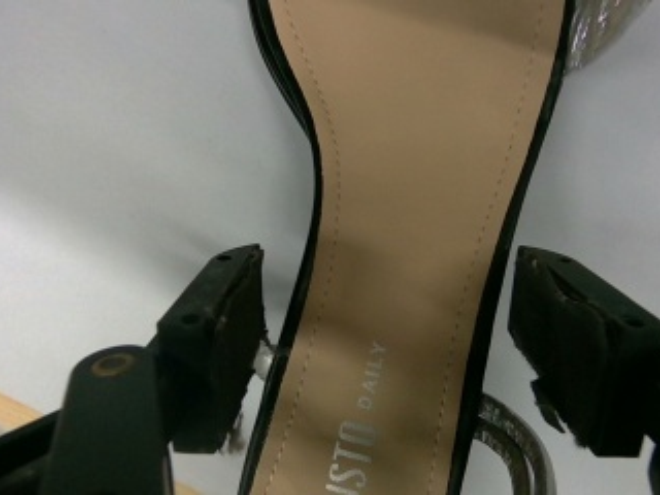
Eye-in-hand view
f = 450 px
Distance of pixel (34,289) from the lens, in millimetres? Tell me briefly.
I'd say 165 millimetres.
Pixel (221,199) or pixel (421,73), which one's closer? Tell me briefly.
The nearer one is pixel (421,73).
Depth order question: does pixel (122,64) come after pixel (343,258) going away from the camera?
yes
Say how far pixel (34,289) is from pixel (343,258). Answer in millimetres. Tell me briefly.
Roughly 131 millimetres in a straight line.
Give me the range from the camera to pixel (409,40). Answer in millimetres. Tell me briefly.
About 92 millimetres from the camera.
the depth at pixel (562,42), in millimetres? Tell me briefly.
Somewhere near 91 millimetres.
